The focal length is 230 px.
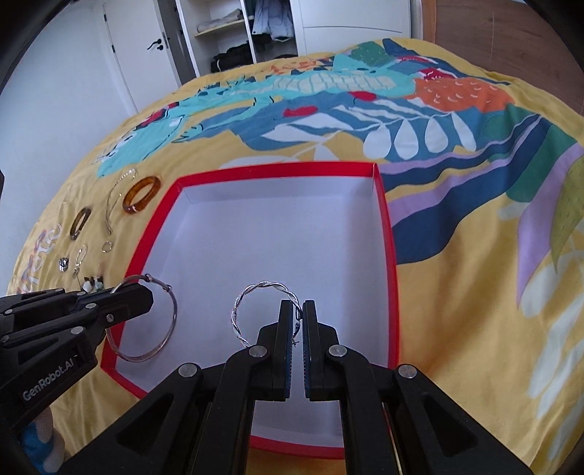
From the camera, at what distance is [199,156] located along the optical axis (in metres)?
0.296

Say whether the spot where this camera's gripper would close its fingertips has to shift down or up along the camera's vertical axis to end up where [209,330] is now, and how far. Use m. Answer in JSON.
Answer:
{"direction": "down", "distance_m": 0.024}

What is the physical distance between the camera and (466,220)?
0.153 m

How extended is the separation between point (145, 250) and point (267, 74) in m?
0.762

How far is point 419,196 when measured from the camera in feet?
0.635

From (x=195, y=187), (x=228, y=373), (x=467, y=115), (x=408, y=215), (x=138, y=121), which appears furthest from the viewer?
(x=138, y=121)

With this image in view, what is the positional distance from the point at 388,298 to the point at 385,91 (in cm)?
47.2

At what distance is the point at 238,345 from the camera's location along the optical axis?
0.476 feet

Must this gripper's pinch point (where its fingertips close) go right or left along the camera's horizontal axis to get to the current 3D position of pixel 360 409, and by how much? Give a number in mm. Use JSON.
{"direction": "right", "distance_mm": 16}

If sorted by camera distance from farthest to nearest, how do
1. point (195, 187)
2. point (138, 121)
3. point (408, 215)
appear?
point (138, 121) → point (195, 187) → point (408, 215)

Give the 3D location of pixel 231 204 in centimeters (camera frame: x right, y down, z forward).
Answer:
(-6.8, -4.6, 22.2)

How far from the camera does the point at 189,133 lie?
1.225ft

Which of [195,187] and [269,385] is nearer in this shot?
[269,385]

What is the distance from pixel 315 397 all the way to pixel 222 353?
0.331ft

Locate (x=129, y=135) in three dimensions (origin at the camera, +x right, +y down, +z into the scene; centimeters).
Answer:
(-56.6, -38.4, 53.0)

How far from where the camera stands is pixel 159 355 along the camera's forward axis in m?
0.145

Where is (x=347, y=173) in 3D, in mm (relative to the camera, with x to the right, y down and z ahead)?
(43, -66, 183)

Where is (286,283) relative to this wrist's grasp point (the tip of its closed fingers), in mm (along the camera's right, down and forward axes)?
(-9, -11, 38)

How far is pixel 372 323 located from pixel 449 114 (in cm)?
37.3

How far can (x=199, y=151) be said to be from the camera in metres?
0.306

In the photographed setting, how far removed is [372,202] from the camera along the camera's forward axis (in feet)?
0.594

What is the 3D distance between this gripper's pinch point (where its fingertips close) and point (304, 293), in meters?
0.032

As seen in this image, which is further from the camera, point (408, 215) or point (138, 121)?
point (138, 121)

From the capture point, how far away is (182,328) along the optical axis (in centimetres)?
15.6

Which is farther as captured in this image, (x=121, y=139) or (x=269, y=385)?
(x=121, y=139)

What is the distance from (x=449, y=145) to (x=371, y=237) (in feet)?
0.656

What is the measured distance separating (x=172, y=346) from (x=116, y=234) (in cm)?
20.6
